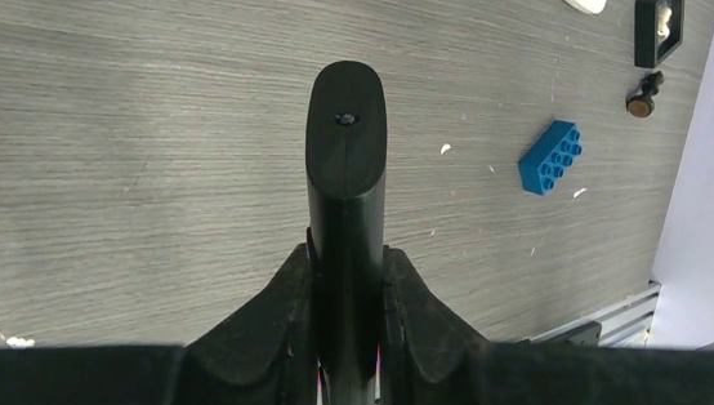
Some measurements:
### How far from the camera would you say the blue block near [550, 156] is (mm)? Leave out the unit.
466

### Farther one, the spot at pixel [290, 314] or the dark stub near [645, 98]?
dark stub near [645, 98]

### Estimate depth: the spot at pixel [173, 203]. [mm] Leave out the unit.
269

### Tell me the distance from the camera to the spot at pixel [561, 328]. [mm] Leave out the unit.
617

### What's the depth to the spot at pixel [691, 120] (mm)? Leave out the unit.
743

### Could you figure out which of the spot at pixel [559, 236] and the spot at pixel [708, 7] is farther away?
spot at pixel [708, 7]

